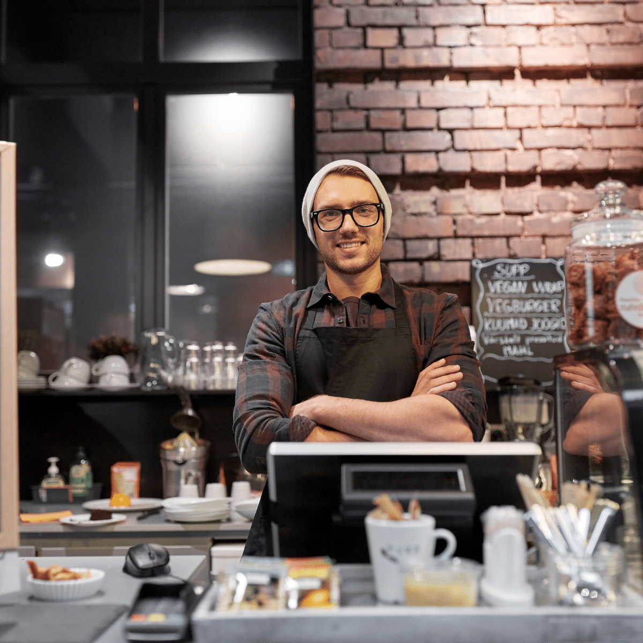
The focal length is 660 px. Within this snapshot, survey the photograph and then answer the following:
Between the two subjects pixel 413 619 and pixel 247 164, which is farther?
pixel 247 164

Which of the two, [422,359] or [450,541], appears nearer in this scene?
[450,541]

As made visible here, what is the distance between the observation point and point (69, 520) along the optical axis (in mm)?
2449

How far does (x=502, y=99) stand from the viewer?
2949mm

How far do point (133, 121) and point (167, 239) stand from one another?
65 cm

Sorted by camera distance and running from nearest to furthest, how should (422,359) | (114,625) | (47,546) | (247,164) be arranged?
(114,625) → (422,359) → (47,546) → (247,164)

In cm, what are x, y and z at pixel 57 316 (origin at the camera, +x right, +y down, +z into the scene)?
(-131, -3, 329)

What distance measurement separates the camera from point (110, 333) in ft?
10.7

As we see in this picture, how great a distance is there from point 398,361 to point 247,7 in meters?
2.56

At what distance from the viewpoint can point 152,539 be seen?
2.43m

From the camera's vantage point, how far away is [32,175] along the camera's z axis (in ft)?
11.1

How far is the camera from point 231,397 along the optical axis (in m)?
2.99

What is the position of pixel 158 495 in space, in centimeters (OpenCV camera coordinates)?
(-74, 80, 303)

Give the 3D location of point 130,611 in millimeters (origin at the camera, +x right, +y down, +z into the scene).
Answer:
(-264, 401, 914)

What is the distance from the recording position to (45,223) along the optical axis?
335cm

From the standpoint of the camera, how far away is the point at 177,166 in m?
3.38

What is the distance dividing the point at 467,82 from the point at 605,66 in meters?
0.62

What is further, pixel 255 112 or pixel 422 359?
pixel 255 112

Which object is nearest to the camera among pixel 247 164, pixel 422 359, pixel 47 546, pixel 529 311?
pixel 422 359

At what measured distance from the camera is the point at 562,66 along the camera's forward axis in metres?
2.95

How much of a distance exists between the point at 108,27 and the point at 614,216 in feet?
10.1

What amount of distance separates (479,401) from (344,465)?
0.68 meters

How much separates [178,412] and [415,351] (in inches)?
60.5
